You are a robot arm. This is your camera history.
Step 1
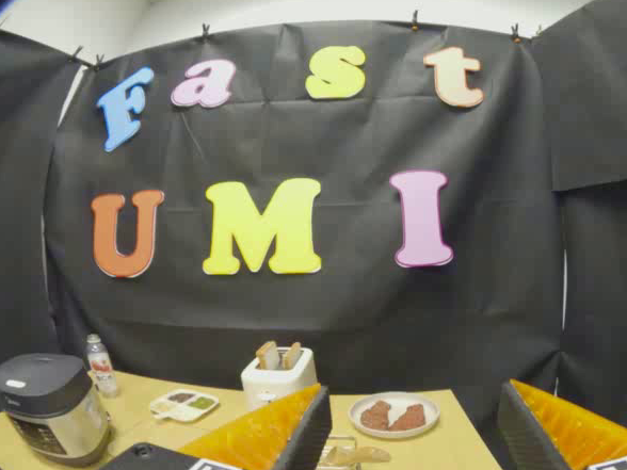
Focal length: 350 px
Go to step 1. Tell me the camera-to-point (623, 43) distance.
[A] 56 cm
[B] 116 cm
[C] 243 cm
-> A
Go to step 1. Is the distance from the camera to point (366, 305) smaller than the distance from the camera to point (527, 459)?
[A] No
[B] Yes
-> A
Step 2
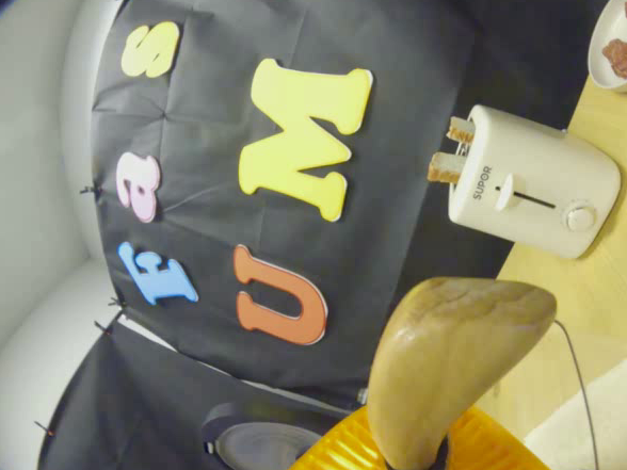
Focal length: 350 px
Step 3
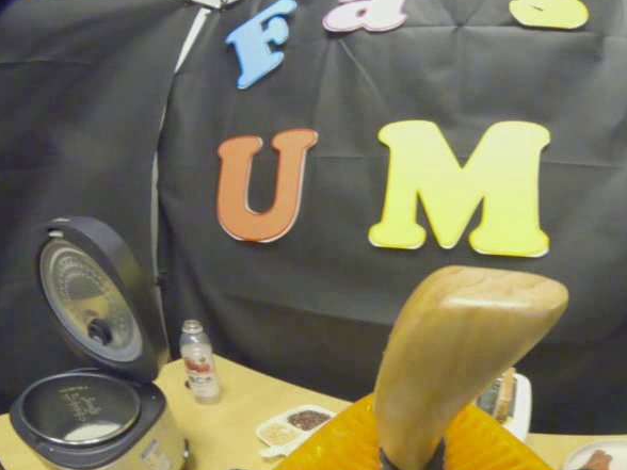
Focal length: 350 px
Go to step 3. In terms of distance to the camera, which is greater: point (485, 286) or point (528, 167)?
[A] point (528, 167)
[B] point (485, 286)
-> A
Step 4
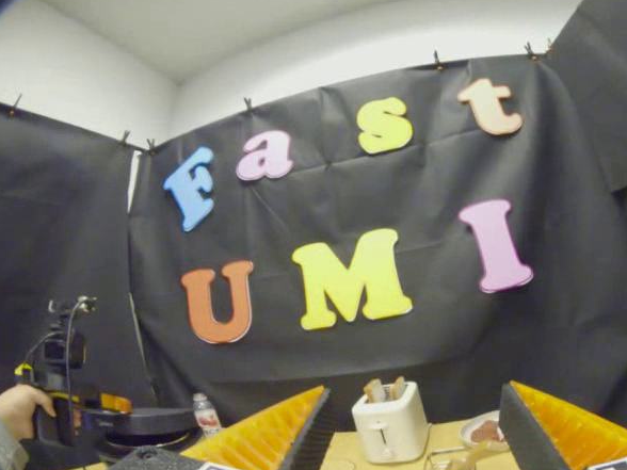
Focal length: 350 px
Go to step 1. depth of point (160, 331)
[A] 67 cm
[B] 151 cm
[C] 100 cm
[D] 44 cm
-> C
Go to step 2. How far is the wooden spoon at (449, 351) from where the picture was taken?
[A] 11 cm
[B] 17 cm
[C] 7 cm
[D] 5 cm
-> C
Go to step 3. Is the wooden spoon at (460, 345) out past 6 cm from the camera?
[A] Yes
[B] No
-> A
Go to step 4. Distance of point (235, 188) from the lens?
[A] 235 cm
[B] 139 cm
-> B
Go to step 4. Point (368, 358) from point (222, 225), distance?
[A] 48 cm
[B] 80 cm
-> B
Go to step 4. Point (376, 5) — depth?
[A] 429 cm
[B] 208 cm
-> B
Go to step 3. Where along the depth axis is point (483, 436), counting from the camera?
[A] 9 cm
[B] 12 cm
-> A
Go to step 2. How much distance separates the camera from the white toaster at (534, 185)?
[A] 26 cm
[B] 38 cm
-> A
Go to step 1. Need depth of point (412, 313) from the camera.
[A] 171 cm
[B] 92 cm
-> B
